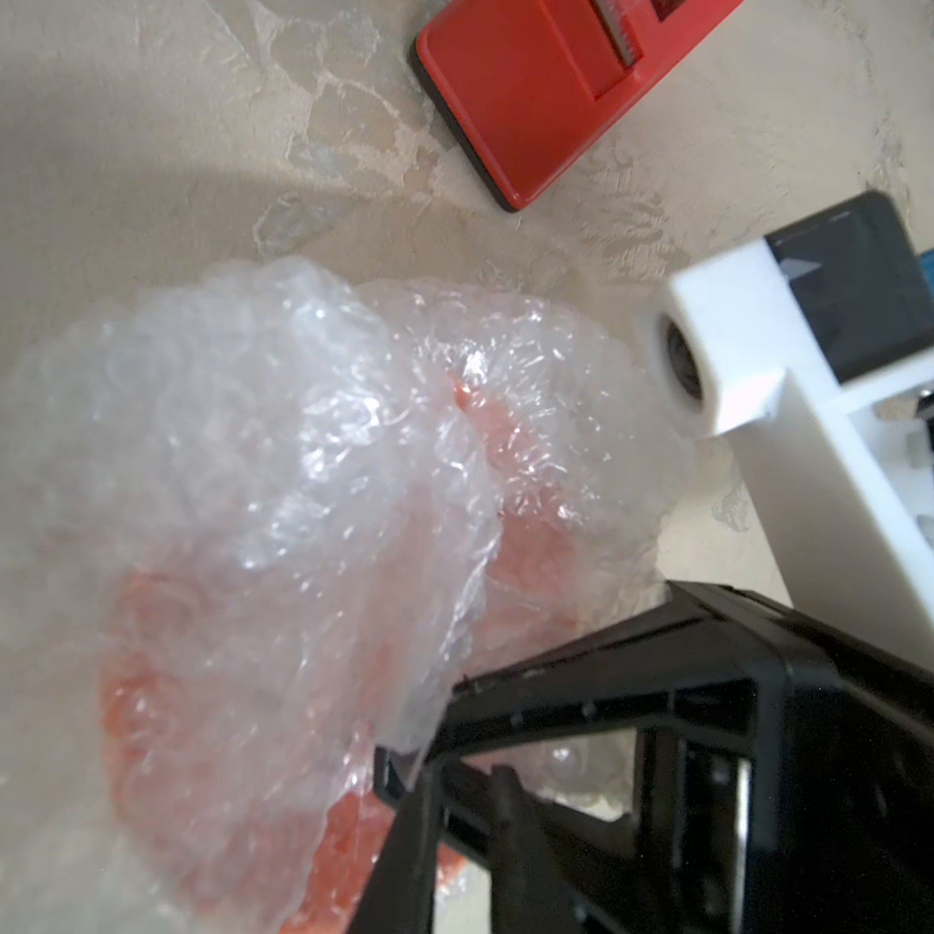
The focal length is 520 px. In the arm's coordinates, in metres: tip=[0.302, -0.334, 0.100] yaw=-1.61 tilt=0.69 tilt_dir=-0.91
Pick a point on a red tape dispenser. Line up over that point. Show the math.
Red tape dispenser: pixel (543, 95)
Spot straight below the gripper: (449, 725)
Error right in the picture ≈ 0.058 m
Error up in the picture ≈ 0.152 m
Picture right, in the arm's axes = (cos(yaw), sin(yaw)) = (cos(-1.61), sin(-1.61)) = (-0.039, -0.999)
Picture up, in the arm's axes = (-sin(yaw), cos(yaw)) = (0.999, -0.039)
Move = error right · picture right + error up · picture up = 0.058 · (-0.039, -0.999) + 0.152 · (0.999, -0.039) = (0.150, -0.064) m
Target = tip + move = (0.302, -0.334) + (0.150, -0.064) = (0.452, -0.398) m
Length of the move = √(0.150² + (-0.064)²) = 0.163 m
Lined up already (within 0.02 m)? 0.163 ≥ 0.02, so no
